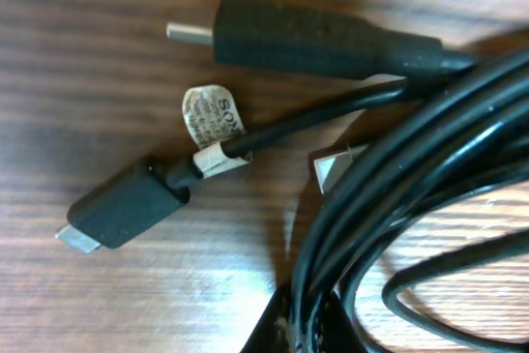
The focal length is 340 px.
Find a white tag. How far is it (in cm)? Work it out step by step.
Position in the image: (212, 119)
Edges: (200, 87), (220, 139)
Size in pixels = √((220 − 200)² + (139 − 87)²) = 56 px
Physical size ≈ 1.0 cm
Depth = focal length × physical size / size in pixels = 340 × 1.0 / 56 = 6.1 cm
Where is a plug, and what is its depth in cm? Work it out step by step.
Position in the image: (267, 35)
Edges: (169, 23), (473, 62)
Size in pixels = √((473 − 169)² + (62 − 23)²) = 306 px
Physical size ≈ 5.1 cm
Depth = focal length × physical size / size in pixels = 340 × 5.1 / 306 = 5.7 cm
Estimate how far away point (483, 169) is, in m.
0.07
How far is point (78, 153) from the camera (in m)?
0.07
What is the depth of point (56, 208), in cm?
7.4
